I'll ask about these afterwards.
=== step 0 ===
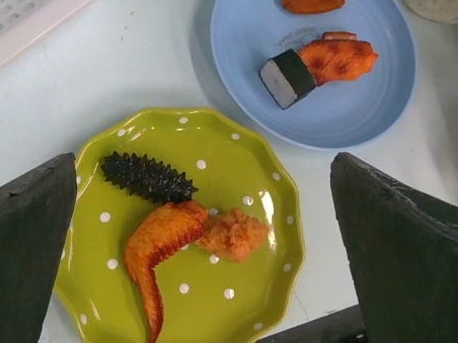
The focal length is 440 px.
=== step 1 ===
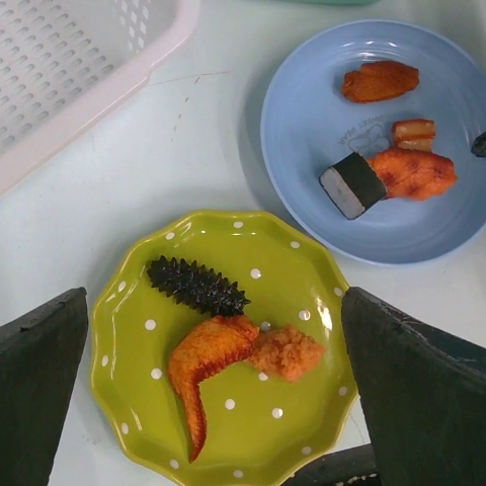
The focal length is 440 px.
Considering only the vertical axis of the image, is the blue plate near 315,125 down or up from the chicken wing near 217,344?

up

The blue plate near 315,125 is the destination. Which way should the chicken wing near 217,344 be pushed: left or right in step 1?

right

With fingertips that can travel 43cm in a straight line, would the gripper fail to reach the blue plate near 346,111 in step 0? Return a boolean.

False

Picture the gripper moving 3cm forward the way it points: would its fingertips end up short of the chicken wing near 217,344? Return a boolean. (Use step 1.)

True

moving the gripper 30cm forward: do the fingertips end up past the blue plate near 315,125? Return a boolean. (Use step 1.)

True

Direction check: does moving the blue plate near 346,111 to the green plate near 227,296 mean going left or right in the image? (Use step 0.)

left

